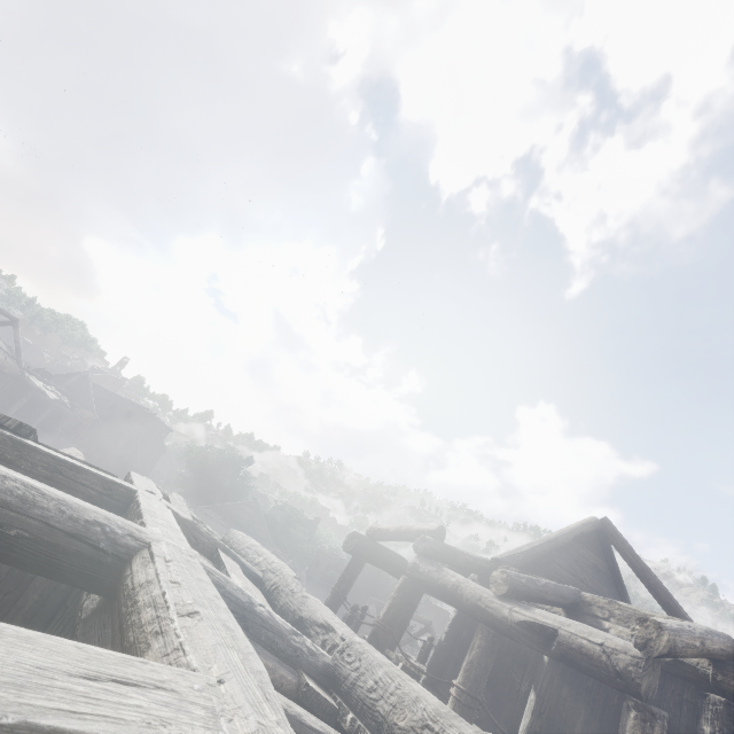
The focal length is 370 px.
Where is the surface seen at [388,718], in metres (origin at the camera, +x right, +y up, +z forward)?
(0.16, -2.63, 2.74)

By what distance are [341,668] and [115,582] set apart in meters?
2.14

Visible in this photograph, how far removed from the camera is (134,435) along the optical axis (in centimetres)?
4306

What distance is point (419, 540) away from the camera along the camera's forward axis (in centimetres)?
841

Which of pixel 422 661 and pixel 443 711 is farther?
pixel 422 661

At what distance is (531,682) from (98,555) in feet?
27.4

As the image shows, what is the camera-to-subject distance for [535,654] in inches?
288

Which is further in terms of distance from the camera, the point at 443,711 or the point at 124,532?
the point at 443,711

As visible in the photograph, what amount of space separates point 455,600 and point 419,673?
12.6ft

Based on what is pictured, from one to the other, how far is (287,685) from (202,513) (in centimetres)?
4335

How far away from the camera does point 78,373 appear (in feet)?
130

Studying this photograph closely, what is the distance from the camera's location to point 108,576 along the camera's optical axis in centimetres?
236

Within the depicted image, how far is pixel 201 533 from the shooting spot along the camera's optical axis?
15.7ft

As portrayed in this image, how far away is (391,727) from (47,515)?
2.78 metres

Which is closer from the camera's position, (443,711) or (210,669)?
(210,669)

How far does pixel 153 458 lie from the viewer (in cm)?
5112

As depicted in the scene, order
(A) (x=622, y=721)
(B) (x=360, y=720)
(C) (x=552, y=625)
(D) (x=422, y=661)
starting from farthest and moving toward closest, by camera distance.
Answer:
(D) (x=422, y=661) > (C) (x=552, y=625) > (A) (x=622, y=721) > (B) (x=360, y=720)

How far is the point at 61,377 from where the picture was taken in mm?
39625

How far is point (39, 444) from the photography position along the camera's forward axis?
15.4 feet

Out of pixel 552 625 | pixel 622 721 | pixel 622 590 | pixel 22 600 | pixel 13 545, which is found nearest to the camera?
pixel 13 545

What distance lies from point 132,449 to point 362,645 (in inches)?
1918

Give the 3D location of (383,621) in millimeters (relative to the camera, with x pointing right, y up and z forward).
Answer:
(348, -5313, 7676)

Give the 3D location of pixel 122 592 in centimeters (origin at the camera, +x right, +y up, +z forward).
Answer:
(-144, -132, 215)
